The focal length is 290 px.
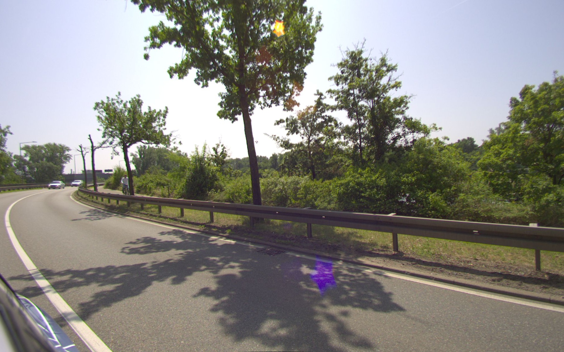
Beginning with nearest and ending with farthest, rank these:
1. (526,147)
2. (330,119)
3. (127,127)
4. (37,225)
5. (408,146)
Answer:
(526,147)
(37,225)
(408,146)
(127,127)
(330,119)

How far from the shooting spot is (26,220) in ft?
39.5

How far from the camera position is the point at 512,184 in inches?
351

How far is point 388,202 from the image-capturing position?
9.23m

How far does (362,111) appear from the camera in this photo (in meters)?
11.7

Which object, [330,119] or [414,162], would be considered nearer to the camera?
[414,162]

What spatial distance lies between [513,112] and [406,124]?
357 centimetres

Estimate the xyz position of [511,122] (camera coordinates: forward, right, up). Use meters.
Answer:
(10.45, 8.35, 1.81)

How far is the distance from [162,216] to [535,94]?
13.3 metres

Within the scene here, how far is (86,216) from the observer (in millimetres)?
13117

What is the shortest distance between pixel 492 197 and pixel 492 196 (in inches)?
1.5

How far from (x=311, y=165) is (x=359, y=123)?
7.98m

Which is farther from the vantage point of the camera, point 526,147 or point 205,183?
point 205,183

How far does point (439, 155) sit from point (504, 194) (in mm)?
2403

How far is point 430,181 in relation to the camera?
9.90 m

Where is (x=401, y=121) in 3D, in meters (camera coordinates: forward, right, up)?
(11.85, 5.02, 2.11)

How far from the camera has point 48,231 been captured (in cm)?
898

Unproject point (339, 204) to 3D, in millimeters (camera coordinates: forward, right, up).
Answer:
(10313, 2188, -1019)

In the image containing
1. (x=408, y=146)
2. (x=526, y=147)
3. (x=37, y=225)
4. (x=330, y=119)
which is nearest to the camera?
(x=526, y=147)

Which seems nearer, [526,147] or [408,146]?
[526,147]

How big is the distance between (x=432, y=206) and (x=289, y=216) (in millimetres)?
4452

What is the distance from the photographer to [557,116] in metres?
8.23

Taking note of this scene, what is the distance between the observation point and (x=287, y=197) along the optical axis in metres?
12.5
